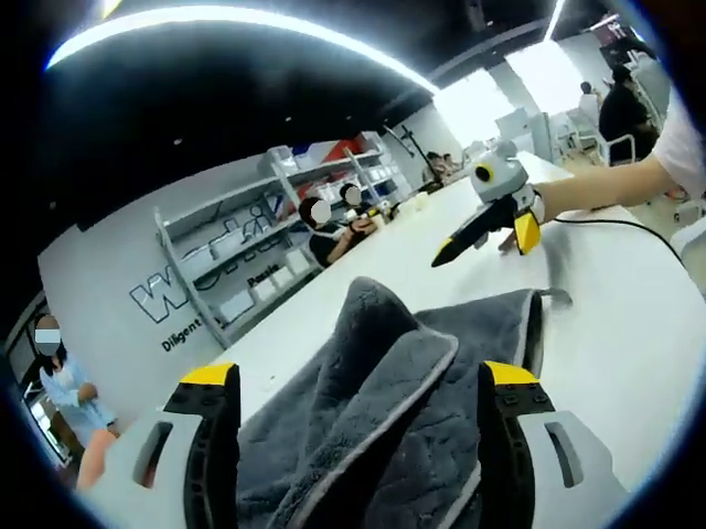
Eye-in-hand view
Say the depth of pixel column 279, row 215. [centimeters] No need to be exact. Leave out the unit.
304
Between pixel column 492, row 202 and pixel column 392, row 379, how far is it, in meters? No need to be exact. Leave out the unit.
0.26
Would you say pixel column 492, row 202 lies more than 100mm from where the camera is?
Yep
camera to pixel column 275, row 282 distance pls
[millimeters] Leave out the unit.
2363
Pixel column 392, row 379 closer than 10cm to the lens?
Nope
